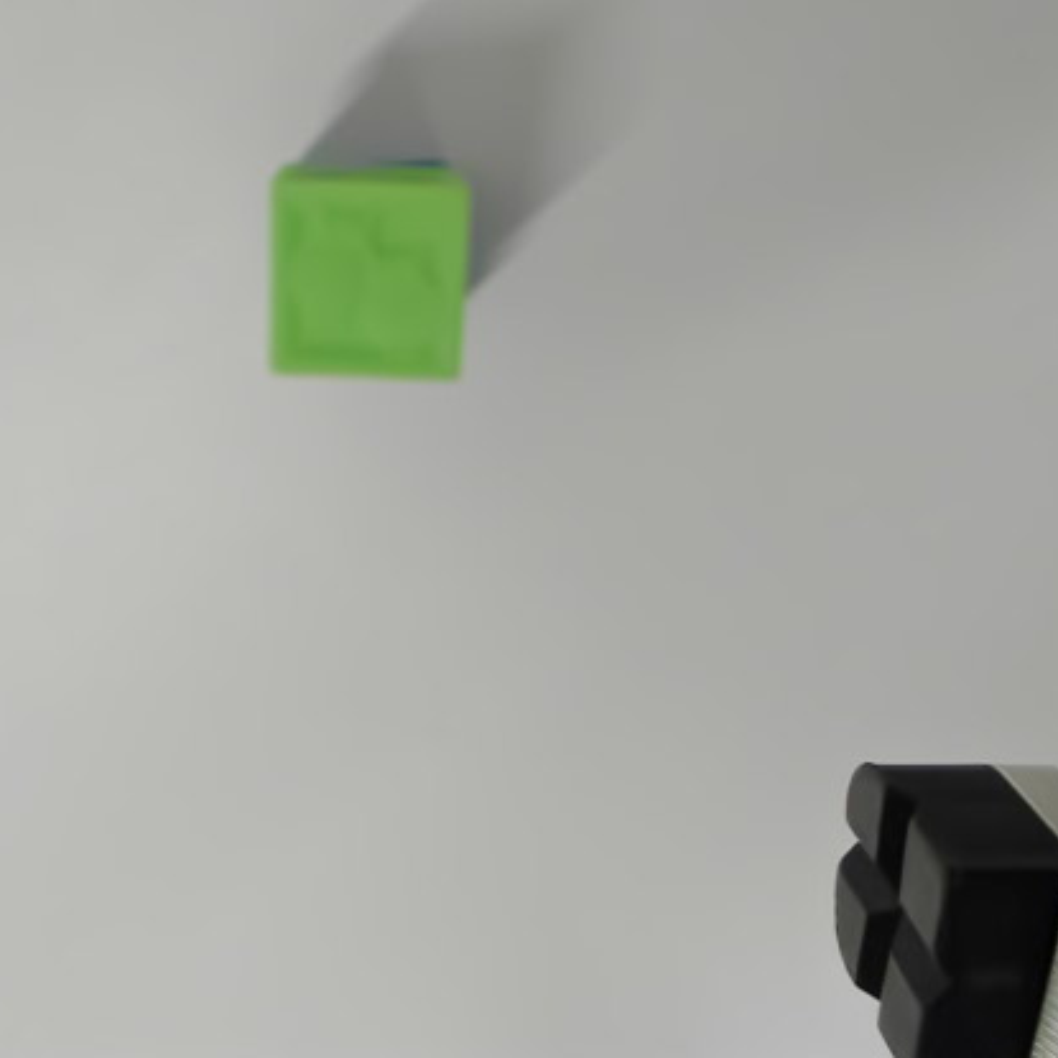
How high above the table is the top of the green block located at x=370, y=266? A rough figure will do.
It reaches 4 inches.
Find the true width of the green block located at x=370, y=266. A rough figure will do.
About 2 inches, judging by the image.
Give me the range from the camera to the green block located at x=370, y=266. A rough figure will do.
Close to 14 inches.
